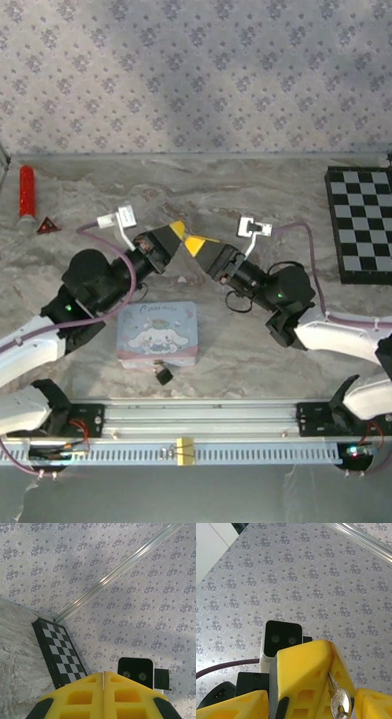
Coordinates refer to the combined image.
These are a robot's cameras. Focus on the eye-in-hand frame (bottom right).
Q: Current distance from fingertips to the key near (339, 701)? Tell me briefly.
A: The gap between the jaw tips and the key near (339, 701) is about 14 mm.
